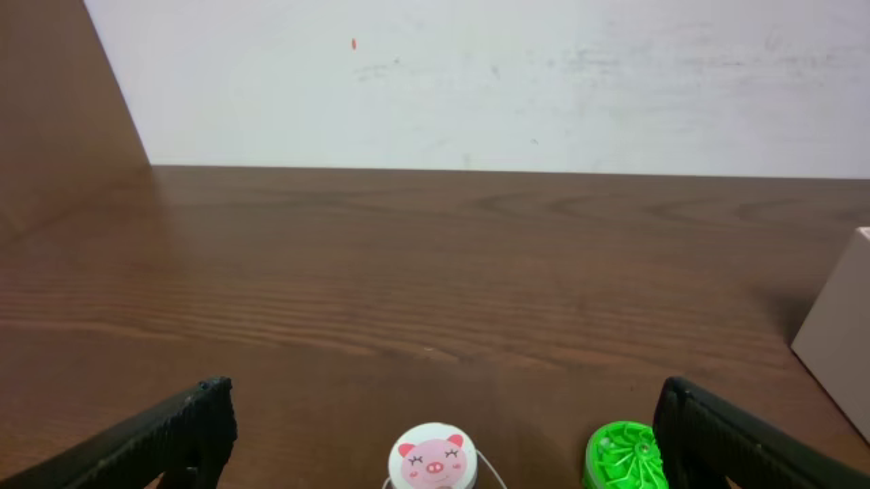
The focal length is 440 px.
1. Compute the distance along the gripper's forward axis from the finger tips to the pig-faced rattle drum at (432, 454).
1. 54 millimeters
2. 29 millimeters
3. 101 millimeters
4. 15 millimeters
3. 101 millimeters
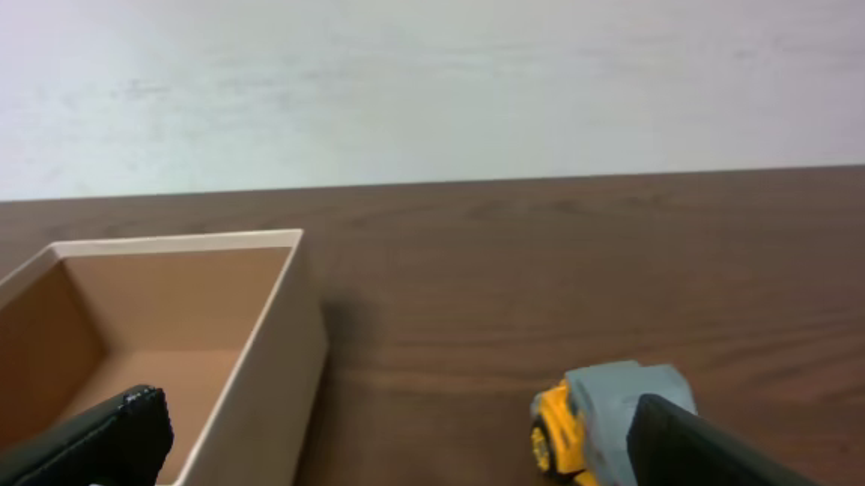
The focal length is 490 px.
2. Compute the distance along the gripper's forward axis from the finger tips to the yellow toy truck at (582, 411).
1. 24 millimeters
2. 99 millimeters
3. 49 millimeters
2. 99 millimeters
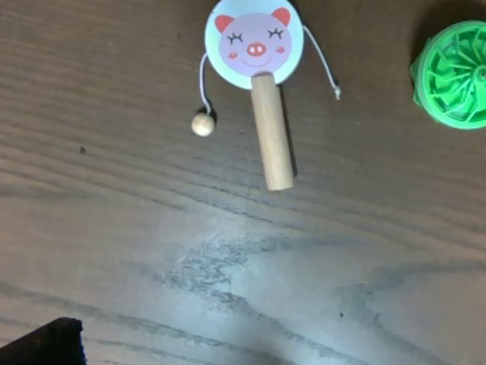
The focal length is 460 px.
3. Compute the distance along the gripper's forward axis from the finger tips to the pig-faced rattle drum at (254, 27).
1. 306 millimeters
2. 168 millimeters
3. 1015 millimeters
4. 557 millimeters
2. 168 millimeters
